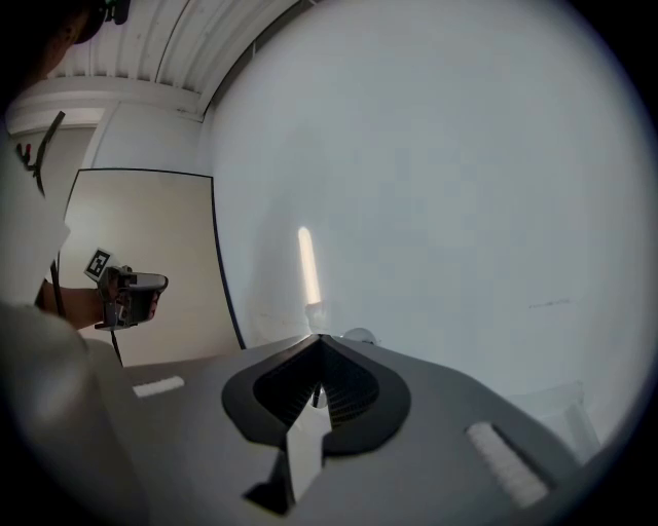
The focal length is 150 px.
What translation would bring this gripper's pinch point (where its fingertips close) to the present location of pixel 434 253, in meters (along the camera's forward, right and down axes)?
(0.137, 0.199, -0.065)

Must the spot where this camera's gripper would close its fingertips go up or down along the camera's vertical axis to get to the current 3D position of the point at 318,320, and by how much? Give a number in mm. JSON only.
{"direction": "down", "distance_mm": 116}

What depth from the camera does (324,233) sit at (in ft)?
1.25

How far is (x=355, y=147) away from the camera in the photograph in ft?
1.00

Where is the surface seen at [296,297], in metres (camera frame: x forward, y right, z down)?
(0.464, -0.090, 0.114)

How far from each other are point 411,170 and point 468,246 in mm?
170

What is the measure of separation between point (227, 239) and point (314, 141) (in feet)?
2.14

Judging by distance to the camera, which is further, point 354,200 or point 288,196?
point 288,196

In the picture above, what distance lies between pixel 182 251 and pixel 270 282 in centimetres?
59.4

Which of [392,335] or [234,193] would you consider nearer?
[392,335]

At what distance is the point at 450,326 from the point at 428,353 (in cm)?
7.7

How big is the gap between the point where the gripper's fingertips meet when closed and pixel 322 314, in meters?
0.32

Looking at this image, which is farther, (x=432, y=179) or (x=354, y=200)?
(x=354, y=200)

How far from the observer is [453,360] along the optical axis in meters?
0.23

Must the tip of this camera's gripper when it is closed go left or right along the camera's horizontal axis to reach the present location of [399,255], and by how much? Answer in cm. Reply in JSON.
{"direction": "right", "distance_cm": 14.8}

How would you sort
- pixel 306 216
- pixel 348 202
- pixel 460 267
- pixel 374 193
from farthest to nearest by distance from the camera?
pixel 306 216 → pixel 348 202 → pixel 374 193 → pixel 460 267

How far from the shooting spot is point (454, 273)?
225 mm

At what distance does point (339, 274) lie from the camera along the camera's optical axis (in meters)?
0.37

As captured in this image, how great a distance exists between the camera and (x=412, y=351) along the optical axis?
0.905ft

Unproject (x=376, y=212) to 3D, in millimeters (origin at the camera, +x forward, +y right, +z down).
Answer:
(299, 103, -97)

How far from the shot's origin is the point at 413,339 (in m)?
0.27

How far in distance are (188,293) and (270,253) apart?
56.2 cm

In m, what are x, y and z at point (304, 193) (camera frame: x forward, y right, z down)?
(0.405, -0.058, -0.183)

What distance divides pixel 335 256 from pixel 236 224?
1.811ft

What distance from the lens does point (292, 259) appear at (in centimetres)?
45.8

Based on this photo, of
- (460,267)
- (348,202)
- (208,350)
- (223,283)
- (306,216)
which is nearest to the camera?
(460,267)

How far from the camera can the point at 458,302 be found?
22.3cm
